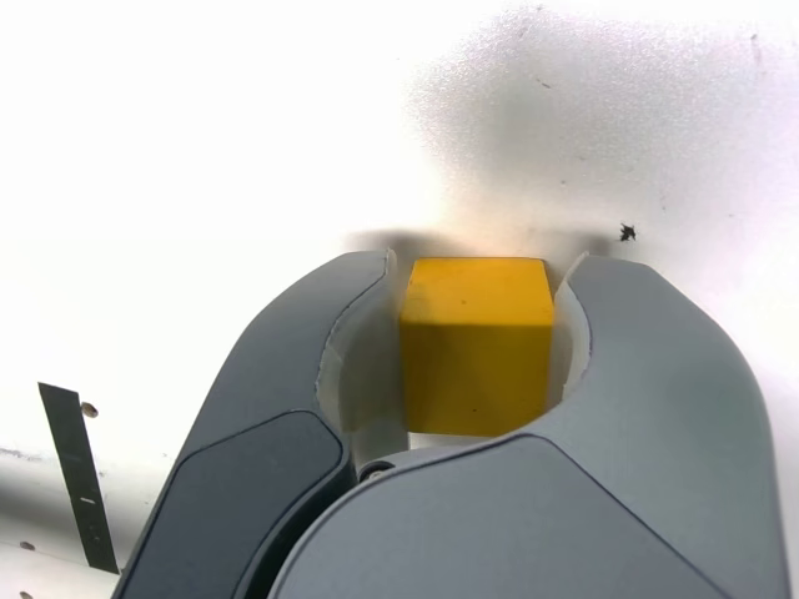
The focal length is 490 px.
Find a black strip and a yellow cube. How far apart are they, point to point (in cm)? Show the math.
Black strip: pixel (63, 404), depth ≈ 22.7 cm
Yellow cube: pixel (476, 317), depth ≈ 12.1 cm
Difference across the image ≈ 18.2 cm
Depth difference = 22.7 - 12.1 = 10.6 cm
Distance = sqrt(difference across the image^2 + depth difference^2) = sqrt(18.2^2 + 10.6^2) = 21.1 cm
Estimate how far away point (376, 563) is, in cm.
5.3
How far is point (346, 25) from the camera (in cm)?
13.0
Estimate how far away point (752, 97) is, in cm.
12.2
